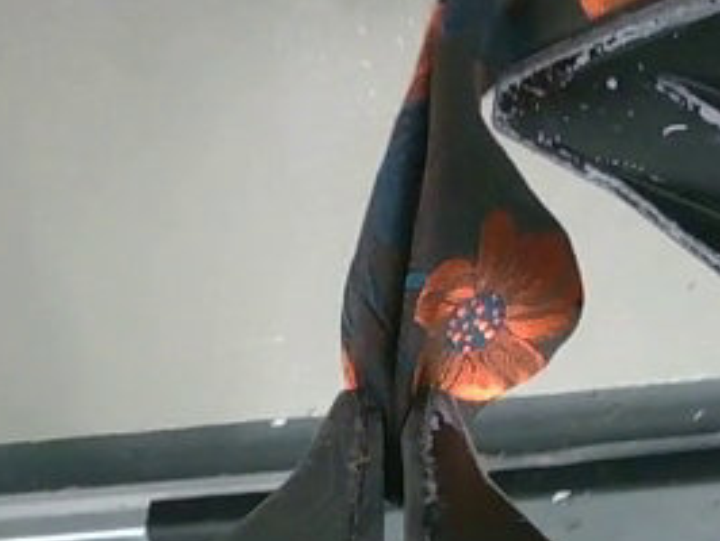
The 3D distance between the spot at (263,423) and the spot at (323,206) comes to 76 millimetres.
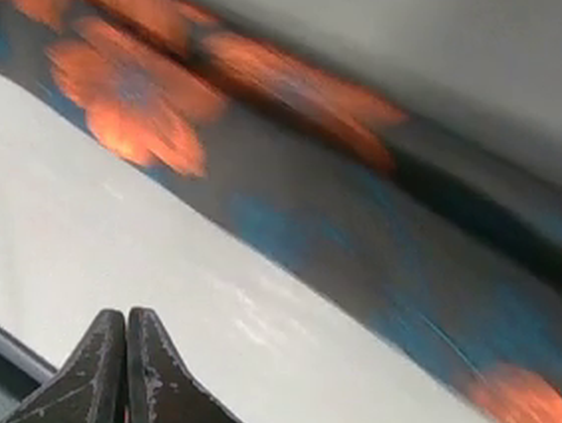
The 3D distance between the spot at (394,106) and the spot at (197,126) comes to 39 millimetres.
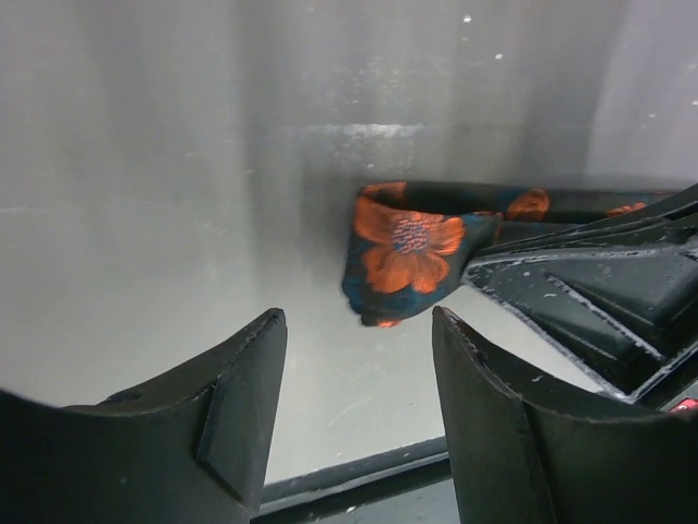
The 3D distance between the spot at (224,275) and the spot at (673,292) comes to 168 millimetres.
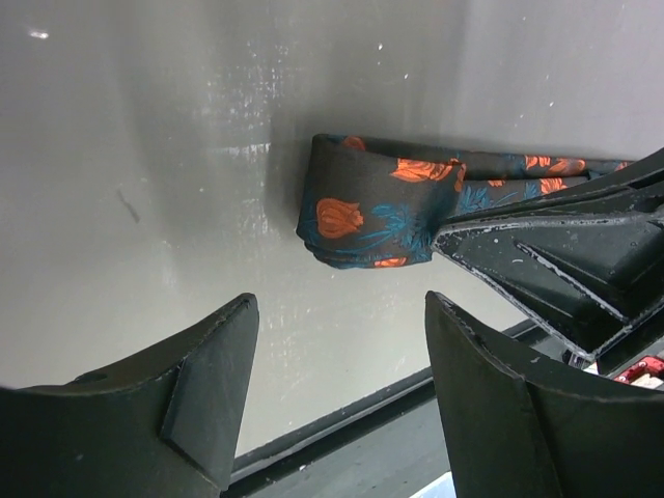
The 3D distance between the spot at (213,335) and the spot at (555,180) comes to 274 millimetres.
